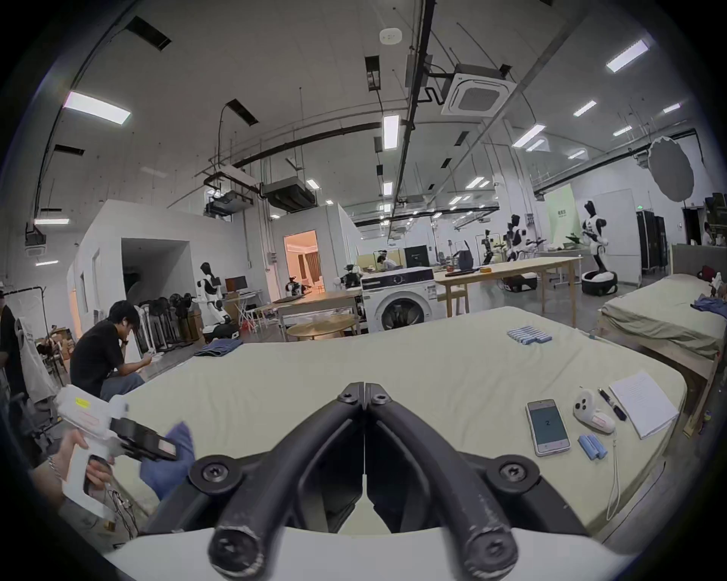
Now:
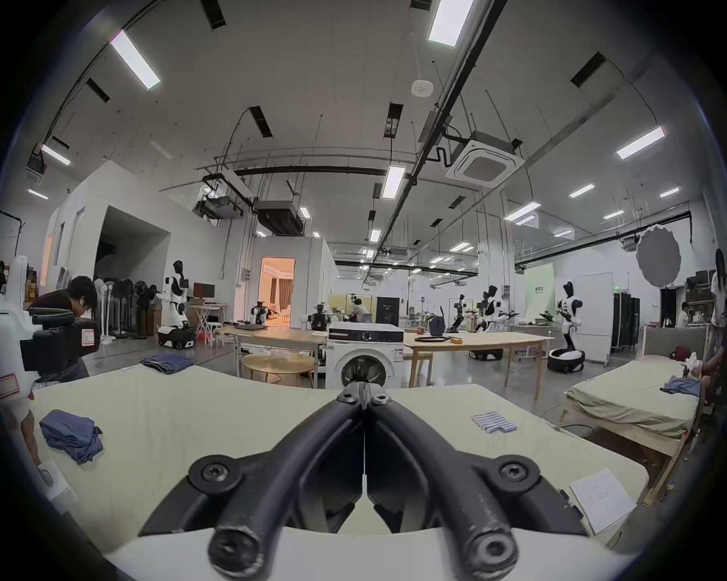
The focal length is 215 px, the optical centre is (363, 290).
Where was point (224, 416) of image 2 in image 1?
[279, 373]
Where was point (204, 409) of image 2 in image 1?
[260, 373]
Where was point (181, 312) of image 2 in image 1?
[220, 308]
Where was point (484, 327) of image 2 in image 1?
[514, 258]
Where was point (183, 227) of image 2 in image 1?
[199, 232]
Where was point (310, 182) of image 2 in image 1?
[309, 153]
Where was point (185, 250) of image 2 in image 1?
[208, 252]
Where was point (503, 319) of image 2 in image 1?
[532, 248]
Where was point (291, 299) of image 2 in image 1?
[321, 270]
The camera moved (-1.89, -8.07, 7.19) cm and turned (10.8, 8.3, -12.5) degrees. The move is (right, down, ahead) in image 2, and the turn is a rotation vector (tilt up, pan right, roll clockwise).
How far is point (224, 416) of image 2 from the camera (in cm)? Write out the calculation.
In image 1: (279, 373)
Lens distortion: too large to triangulate
Depth ≈ 60.4 cm
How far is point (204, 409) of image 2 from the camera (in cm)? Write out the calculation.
In image 1: (260, 373)
Lens distortion: too large to triangulate
Depth ≈ 60.0 cm
